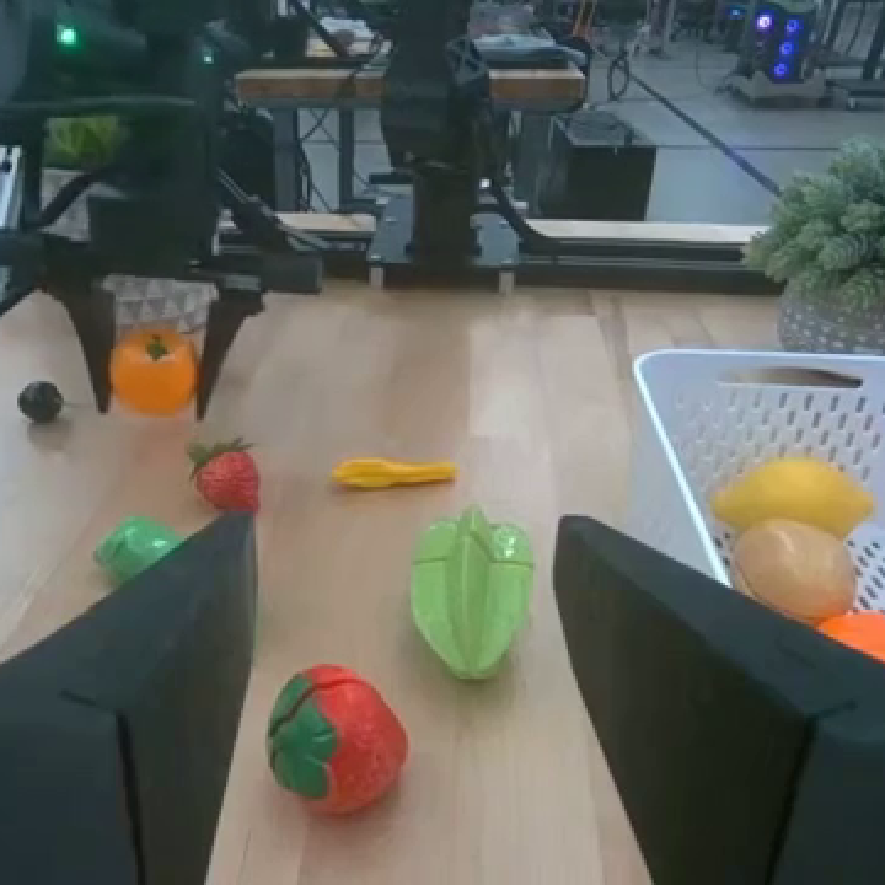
Is the large strawberry at pixel <335, 733> inside 20 centimetres of the manipulator's finger tips? Return JSON.
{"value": true}
I need the distance between the fingertips and the small strawberry at pixel <224, 475>. In centimeters, please. Return JSON.
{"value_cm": 29.7}
How far would the fingers have to move in a straight line to touch the yellow lemon at pixel <800, 490>, in centimeters? Return JSON.
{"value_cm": 30.9}
